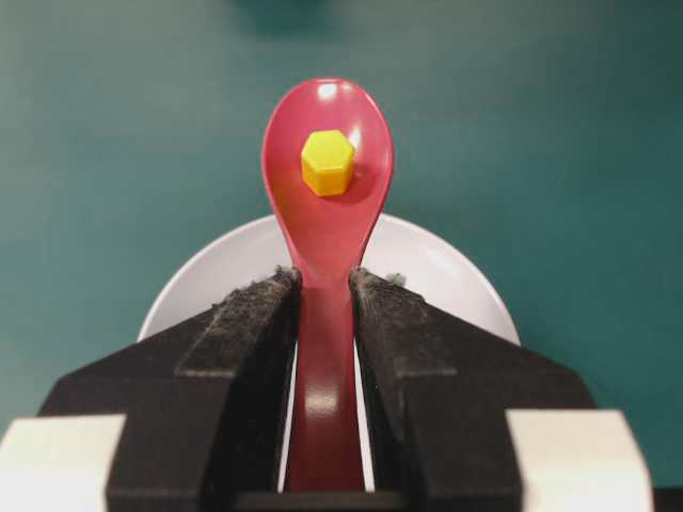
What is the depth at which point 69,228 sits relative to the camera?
390mm

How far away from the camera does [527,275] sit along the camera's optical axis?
37.0 cm

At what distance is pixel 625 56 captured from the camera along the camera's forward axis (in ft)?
1.53

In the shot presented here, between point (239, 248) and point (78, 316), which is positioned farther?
point (78, 316)

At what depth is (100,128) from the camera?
1.420ft

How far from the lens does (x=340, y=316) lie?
162 mm

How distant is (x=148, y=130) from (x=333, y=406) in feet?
1.07

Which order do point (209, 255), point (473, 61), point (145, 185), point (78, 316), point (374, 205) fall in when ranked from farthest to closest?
point (473, 61), point (145, 185), point (78, 316), point (209, 255), point (374, 205)

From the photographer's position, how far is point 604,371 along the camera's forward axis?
1.112ft

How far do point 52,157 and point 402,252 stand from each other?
0.775 ft

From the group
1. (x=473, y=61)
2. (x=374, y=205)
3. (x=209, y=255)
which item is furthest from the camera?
(x=473, y=61)

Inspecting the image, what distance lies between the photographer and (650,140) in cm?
42.4

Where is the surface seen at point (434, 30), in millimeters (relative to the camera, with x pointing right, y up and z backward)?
(68, 164, -482)

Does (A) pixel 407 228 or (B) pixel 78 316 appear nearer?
(A) pixel 407 228

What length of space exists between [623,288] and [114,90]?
1.093ft

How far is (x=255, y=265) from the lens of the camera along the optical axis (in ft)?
1.04

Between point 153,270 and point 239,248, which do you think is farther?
point 153,270

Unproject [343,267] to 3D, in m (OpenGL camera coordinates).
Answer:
(0.001, 0.000, -0.171)

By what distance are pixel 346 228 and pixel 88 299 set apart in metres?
0.23

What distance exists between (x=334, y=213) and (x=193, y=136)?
272mm

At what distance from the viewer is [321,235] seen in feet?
0.58

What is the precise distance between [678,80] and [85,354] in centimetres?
40.1

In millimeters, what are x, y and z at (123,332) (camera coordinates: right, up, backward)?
(-109, -34, -354)
